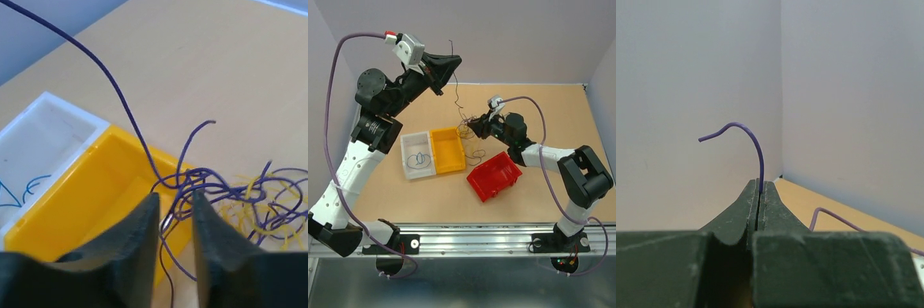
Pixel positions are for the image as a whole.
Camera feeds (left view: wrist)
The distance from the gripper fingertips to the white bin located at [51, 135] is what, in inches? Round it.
Approx. 11 in

